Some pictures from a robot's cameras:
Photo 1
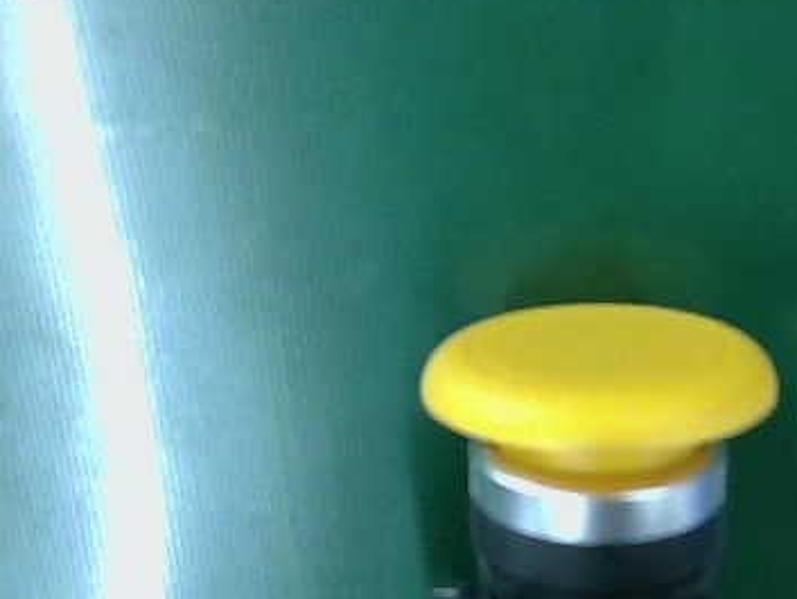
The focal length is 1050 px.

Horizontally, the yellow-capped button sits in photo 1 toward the right.
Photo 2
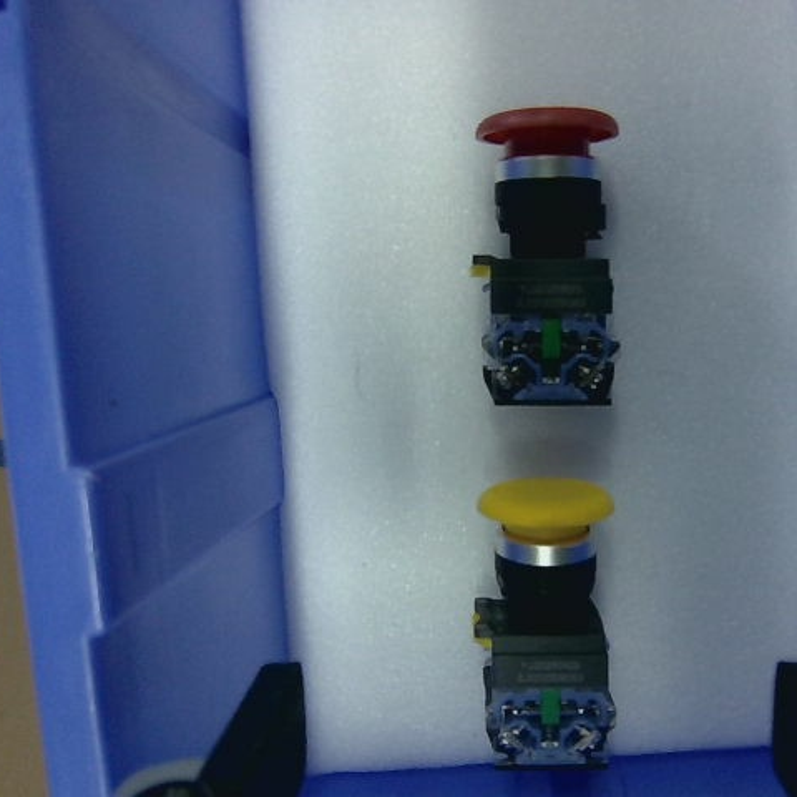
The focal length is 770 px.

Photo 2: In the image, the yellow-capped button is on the right.
